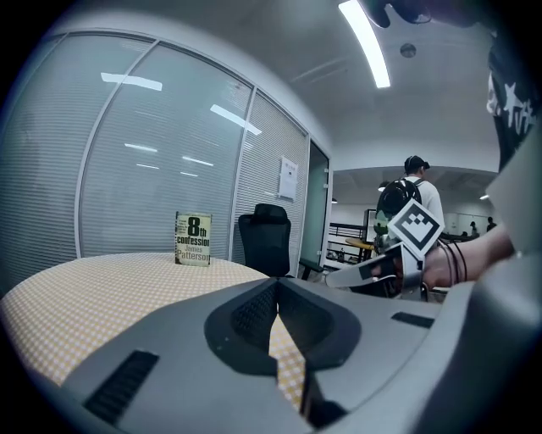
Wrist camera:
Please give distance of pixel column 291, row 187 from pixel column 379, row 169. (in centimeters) 187.8 cm
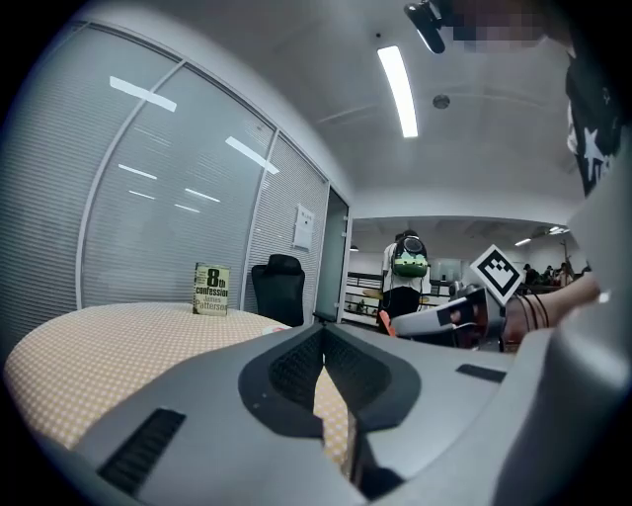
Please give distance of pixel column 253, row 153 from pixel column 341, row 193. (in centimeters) 170.5 cm
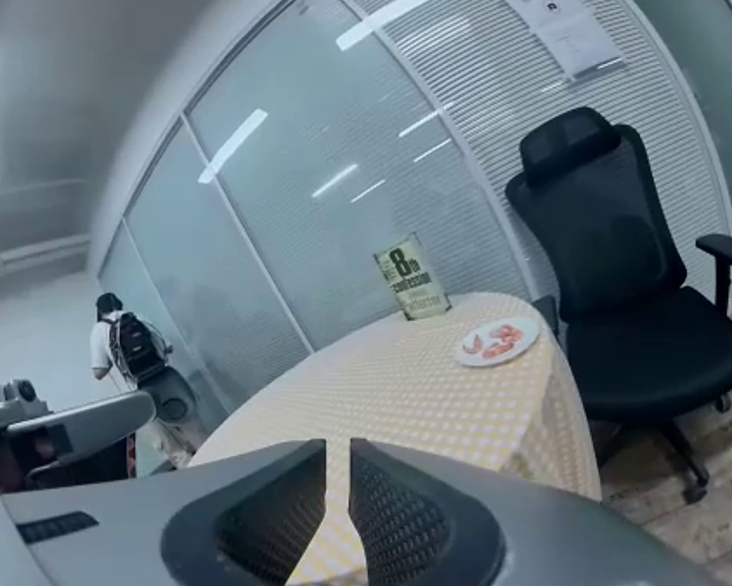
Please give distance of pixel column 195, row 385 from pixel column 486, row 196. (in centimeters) 237.2 cm
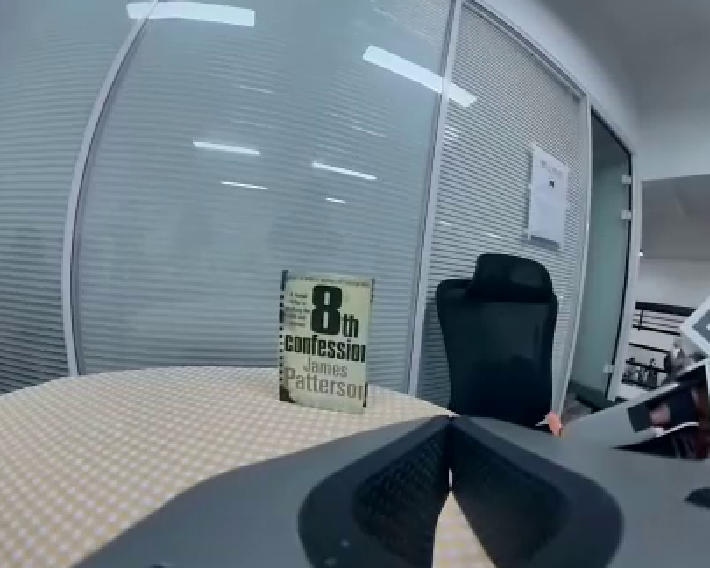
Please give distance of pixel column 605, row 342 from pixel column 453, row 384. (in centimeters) 186.5 cm
